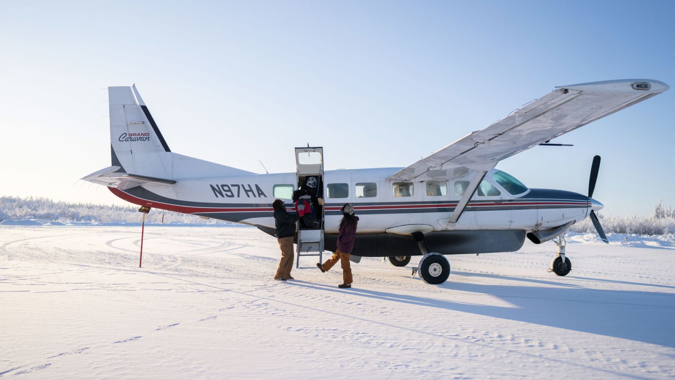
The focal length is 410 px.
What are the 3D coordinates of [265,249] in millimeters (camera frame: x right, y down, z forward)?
(-2937, 2424, 16672)

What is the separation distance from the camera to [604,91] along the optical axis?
5.46 meters

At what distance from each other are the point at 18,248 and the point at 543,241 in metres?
16.1

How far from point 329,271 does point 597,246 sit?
606 inches

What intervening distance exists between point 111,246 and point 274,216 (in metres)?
10.6

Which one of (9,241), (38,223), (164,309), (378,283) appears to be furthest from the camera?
(38,223)

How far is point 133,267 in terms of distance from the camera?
10070 mm

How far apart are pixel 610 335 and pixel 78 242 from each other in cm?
1886

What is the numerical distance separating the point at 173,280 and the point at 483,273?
7519 millimetres

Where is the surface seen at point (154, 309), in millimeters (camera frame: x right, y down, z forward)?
(-2460, 1603, 5492)

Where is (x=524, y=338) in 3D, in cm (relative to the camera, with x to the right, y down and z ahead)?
(204, 163, 446)

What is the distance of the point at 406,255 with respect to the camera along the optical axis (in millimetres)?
10164

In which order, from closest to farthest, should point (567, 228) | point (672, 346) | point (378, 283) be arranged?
point (672, 346) → point (378, 283) → point (567, 228)

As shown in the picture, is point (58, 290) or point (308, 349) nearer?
point (308, 349)

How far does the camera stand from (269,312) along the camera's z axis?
5.50 meters

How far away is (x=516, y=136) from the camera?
23.7 feet

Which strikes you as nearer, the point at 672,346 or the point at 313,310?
the point at 672,346

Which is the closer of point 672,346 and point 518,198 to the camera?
point 672,346

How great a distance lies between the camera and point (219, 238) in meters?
22.3

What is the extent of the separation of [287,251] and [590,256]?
1200 centimetres

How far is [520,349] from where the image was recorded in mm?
4070

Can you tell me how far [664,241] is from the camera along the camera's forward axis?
74.1ft

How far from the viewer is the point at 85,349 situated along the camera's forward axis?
146 inches
